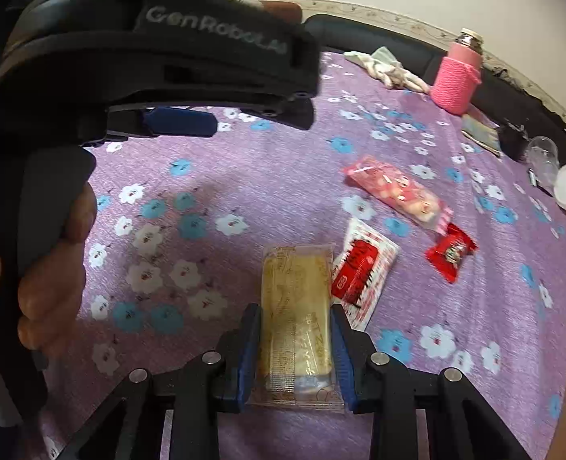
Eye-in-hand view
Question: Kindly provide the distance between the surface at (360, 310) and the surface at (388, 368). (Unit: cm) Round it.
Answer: Straight line: 6 centimetres.

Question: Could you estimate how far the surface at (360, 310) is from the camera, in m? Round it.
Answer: Approximately 0.13 metres.

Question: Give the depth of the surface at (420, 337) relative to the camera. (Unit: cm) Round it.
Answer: Looks like 12 centimetres.

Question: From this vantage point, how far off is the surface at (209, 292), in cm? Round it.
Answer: Around 13 centimetres.

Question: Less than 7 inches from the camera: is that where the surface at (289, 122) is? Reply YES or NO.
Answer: YES

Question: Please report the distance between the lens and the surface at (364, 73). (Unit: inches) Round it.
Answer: The camera is 17 inches from the surface at (364, 73).

